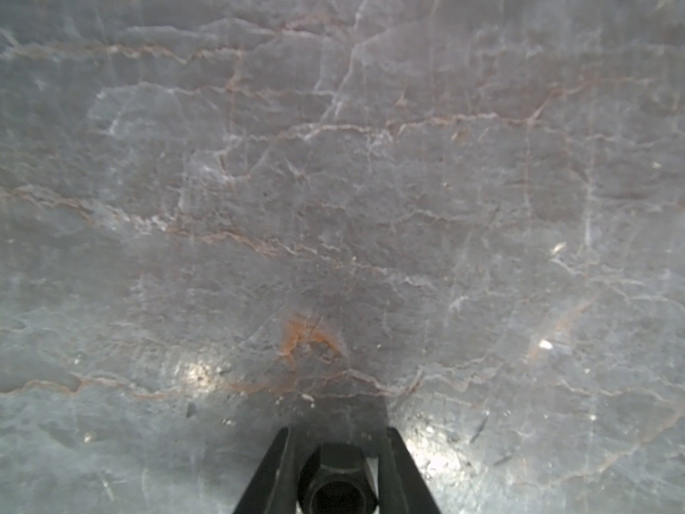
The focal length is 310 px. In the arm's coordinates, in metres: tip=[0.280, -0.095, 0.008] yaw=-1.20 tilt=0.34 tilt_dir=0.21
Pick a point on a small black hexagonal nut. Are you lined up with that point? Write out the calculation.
Small black hexagonal nut: pixel (337, 493)
Going straight down, the gripper lands at: (332, 450)
Error right in the image ≈ 0.001 m
Error up in the image ≈ -0.009 m
Image right, in the arm's axes = (cos(yaw), sin(yaw)) = (cos(-1.20), sin(-1.20)) = (0.362, -0.932)
Image up, in the arm's axes = (-sin(yaw), cos(yaw)) = (0.932, 0.362)
Move = error right × image right + error up × image up = 0.001 × (0.362, -0.932) + (-0.009) × (0.932, 0.362) = (-0.008, -0.004) m
New position = tip + move = (0.280, -0.095) + (-0.008, -0.004) = (0.272, -0.099) m
Length of the move = √((-0.008)² + (-0.004)²) = 0.009 m
Lined up (within 0.02 m)? 0.009 < 0.02, so yes
